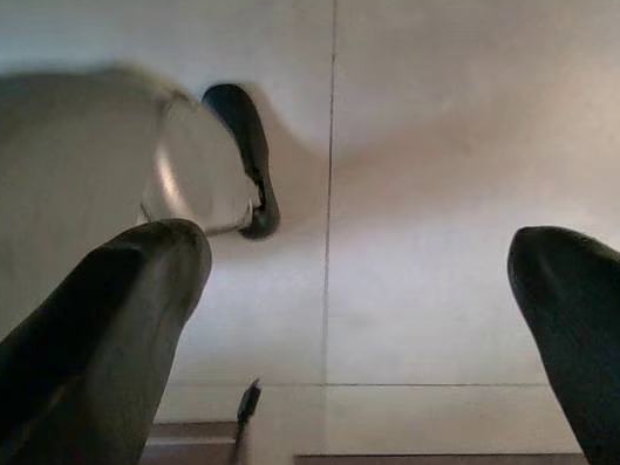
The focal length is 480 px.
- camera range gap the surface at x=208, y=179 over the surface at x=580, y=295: 7 inches
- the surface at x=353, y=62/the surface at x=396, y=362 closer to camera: the surface at x=353, y=62
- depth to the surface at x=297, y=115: 23 inches
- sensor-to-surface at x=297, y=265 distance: 25 inches
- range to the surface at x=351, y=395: 27 inches
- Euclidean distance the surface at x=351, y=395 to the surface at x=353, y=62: 18 inches
